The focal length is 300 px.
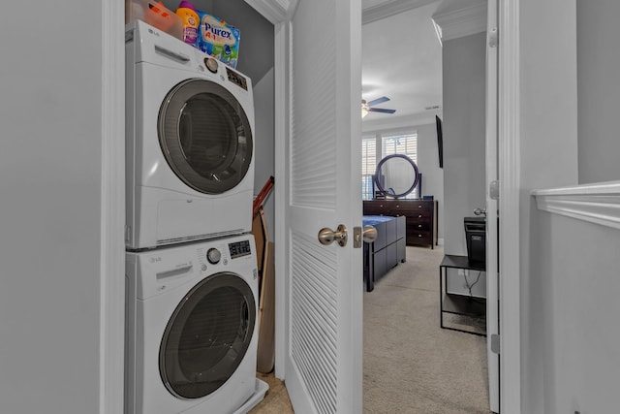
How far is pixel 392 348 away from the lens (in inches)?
80.0

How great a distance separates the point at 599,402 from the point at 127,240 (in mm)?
1296

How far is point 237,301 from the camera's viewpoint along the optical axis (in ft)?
4.48

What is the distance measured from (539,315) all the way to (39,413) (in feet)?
4.67

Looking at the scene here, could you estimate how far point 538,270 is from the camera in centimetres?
96

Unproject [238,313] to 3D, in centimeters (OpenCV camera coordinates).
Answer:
(-33, 49, 137)

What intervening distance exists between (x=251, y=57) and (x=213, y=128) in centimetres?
92

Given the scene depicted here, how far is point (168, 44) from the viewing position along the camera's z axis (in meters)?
1.11

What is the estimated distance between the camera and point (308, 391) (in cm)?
125

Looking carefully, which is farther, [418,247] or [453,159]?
[418,247]

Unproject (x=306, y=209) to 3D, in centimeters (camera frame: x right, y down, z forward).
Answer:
(-1, 1, 129)

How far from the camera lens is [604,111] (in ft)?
3.01

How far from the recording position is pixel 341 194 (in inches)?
36.6

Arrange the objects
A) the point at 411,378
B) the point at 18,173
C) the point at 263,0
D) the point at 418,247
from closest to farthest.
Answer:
the point at 18,173
the point at 263,0
the point at 411,378
the point at 418,247

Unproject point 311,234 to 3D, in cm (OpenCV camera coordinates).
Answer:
(1, 11, 123)

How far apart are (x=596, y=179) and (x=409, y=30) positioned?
2.65 meters

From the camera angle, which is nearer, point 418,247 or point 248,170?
point 248,170

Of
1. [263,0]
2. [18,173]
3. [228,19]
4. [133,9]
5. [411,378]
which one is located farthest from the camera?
[228,19]

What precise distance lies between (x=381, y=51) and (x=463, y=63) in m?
1.01

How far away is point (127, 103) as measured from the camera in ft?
3.40

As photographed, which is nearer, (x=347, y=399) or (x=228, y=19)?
(x=347, y=399)

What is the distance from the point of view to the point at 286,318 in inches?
65.2

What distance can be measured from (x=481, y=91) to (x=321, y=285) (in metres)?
2.50
